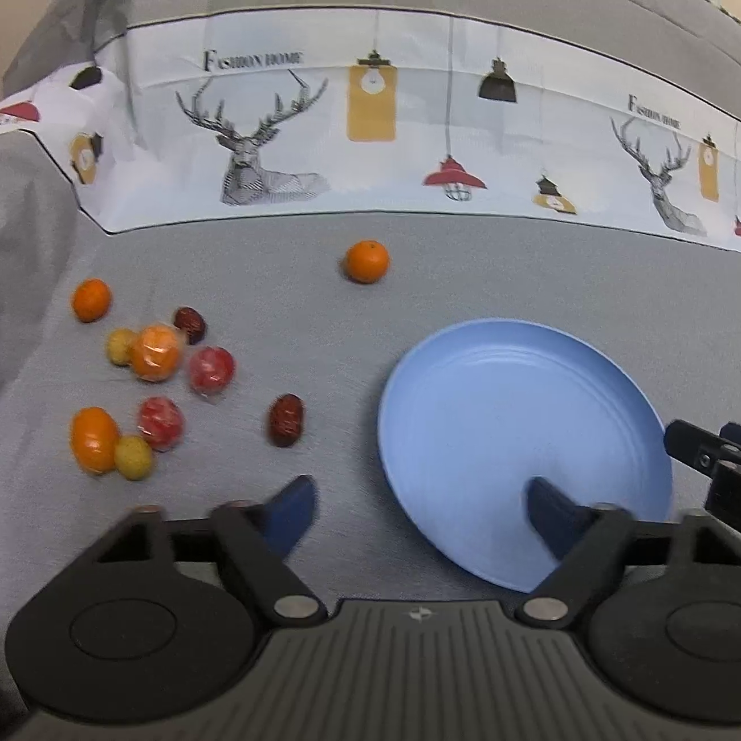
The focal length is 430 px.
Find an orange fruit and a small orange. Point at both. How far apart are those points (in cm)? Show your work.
Orange fruit: pixel (95, 433), depth ~ 19.5 cm
Small orange: pixel (367, 258), depth ~ 34.5 cm
Offset across the image ~ 19.9 cm
Depth offset = 34.5 - 19.5 = 15.0 cm
Total distance = sqrt(offset across the image**2 + depth offset**2) = sqrt(19.9**2 + 15.0**2) = 24.9 cm
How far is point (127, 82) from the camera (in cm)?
33.4
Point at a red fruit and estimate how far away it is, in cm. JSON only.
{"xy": [162, 426], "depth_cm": 21.5}
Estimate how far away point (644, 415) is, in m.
0.281
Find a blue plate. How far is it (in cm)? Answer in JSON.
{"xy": [491, 404], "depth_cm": 28.8}
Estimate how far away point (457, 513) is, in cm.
23.5
